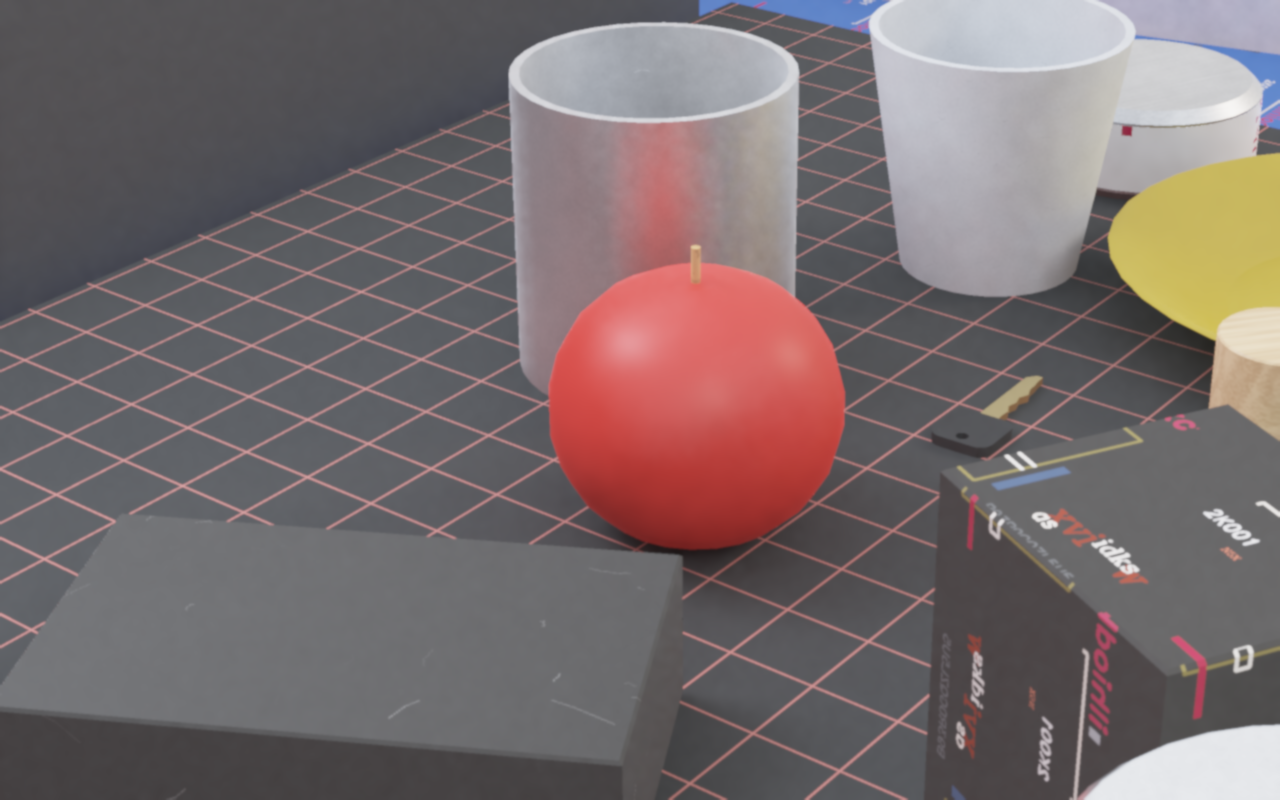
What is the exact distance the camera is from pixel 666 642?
1.894 ft

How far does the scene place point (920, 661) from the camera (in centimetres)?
62.6

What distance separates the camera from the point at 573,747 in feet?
1.722

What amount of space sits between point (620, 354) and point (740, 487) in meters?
0.047

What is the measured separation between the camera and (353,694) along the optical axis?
544 mm

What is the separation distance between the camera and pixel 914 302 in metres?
0.815

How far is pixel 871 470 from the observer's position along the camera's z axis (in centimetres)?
71.4

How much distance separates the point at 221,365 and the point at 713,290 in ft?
0.664

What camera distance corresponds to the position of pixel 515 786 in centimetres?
52.7

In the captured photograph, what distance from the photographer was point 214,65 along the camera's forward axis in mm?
893

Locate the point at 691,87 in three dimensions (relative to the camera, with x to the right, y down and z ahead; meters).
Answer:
(0.016, -0.100, 0.782)

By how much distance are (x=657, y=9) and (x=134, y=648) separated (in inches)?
23.61

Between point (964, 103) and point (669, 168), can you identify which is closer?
point (669, 168)

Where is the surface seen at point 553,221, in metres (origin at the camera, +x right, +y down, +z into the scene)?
(-0.026, -0.053, 0.727)

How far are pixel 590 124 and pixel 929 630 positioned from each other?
7.04 inches

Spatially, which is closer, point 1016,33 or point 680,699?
point 680,699

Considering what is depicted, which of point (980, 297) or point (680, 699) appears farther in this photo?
point (980, 297)

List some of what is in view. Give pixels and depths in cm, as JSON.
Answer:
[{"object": "key", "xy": [983, 425], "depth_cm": 73.1}, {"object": "mug", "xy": [646, 171], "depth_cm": 70.7}]
